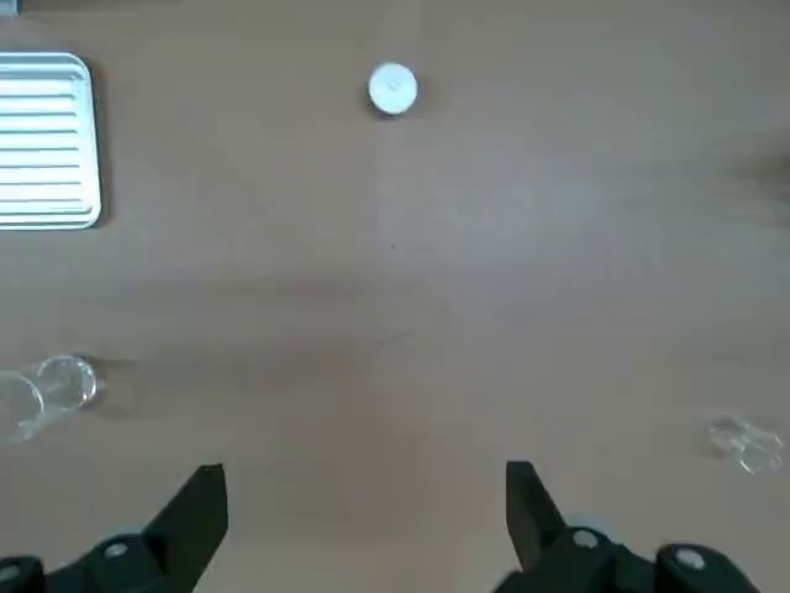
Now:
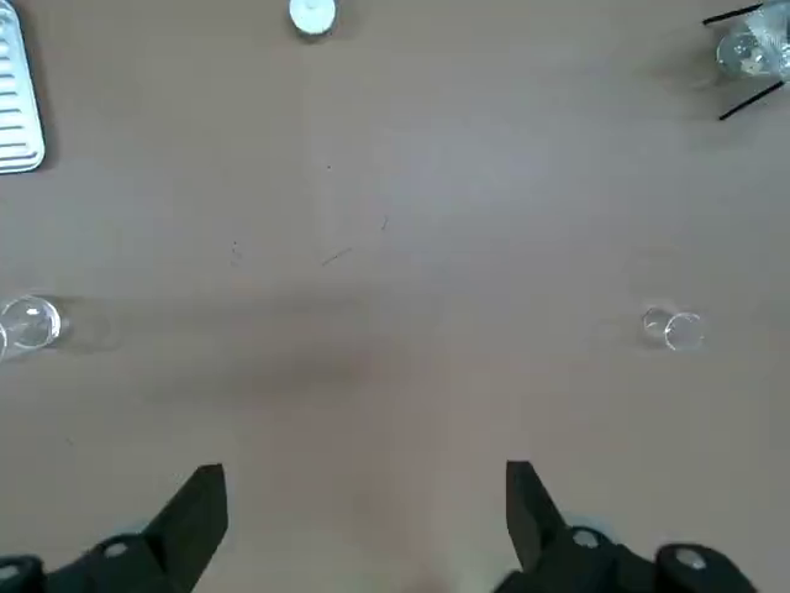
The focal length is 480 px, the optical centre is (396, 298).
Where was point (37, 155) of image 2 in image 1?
[92, 211]
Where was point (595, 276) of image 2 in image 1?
[664, 381]
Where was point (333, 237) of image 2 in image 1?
[391, 320]
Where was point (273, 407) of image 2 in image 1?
[310, 490]
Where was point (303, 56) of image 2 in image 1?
[377, 131]
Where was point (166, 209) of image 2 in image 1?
[218, 277]
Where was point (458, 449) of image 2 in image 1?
[502, 550]
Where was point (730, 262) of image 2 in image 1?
out of view
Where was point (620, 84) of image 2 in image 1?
[706, 185]
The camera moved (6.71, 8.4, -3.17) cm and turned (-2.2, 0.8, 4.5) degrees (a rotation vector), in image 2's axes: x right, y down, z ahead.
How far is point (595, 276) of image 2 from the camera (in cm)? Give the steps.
Same point in image 1: (664, 381)
Lens distortion: small
With the camera's turn undone = (664, 381) rotated by (2.2, -0.8, -4.5) degrees = (659, 341)
Disparity in y = 341 − 276 = 65 px
Pixels from centre = 341 − 298 = 43 px
Depth = (focal length × move down − pixels from centre × move ahead) / disparity = (480 × 8.4 − 43 × (-3.17)) / 65 = (4032 − (-136.31)) / 65 = 4168.31 / 65 = 64.1 cm
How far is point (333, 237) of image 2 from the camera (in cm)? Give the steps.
Same point in image 1: (391, 320)
Lens distortion: small
With the camera's turn undone = (391, 320) rotated by (2.2, -0.8, -4.5) degrees = (385, 302)
Disparity in y = 302 − 237 = 65 px
Pixels from centre = 302 − 298 = 4 px
Depth = (focal length × move down − pixels from centre × move ahead) / disparity = (480 × 8.4 − 4 × (-3.17)) / 65 = (4032 − (-12.68)) / 65 = 4044.68 / 65 = 62.2 cm
